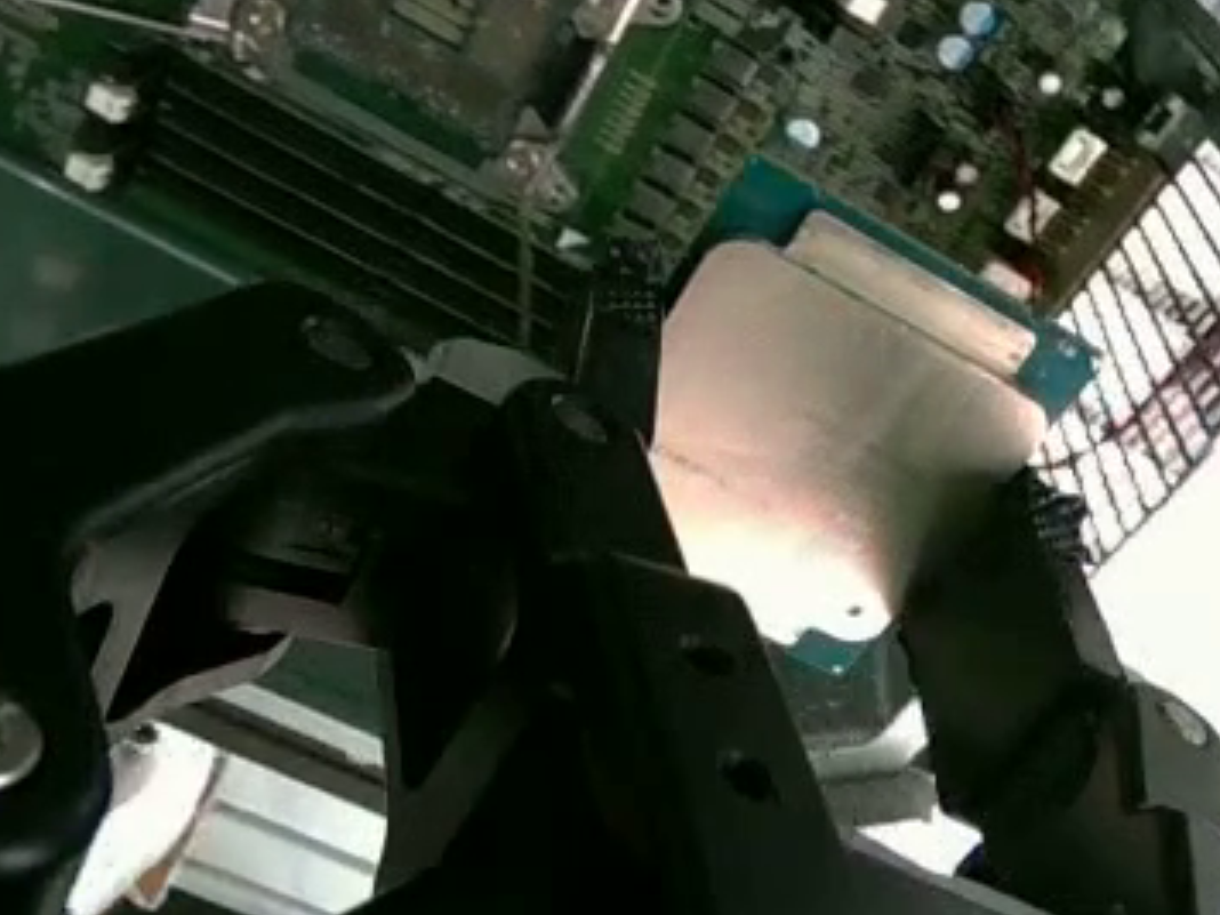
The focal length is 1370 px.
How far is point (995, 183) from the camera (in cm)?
34.2
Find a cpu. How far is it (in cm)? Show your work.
Location: (861, 385)
Edges: (665, 314), (965, 519)
Span in the image = √((965 − 665)² + (519 − 314)²) = 363 px
Real span ≈ 4.1 cm
Depth = focal length × real span / span in the image = 1370 × 4.1 / 363 = 15.5 cm
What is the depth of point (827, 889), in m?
0.074
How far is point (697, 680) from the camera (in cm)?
8.4
